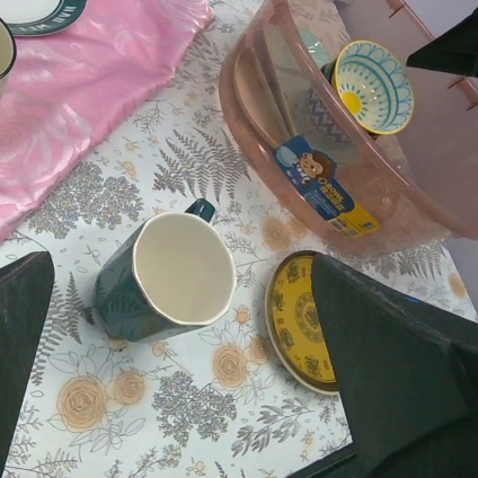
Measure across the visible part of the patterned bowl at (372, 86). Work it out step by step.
Physical size: about 12.2 cm
Edges: (345, 46), (404, 127)
Apparent size = sqrt((404 - 345)^2 + (127 - 46)^2) = 100 px
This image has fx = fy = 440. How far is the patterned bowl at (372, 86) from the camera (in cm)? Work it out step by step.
Depth = focal length * physical size / apparent size = 440 * 12.2 / 100 = 53.7 cm
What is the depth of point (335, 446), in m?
0.447
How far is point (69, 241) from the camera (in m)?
0.391
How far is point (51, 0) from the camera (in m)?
0.483
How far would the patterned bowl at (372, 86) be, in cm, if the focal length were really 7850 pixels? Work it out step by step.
Depth = focal length * physical size / apparent size = 7850 * 12.2 / 100 = 957.7 cm
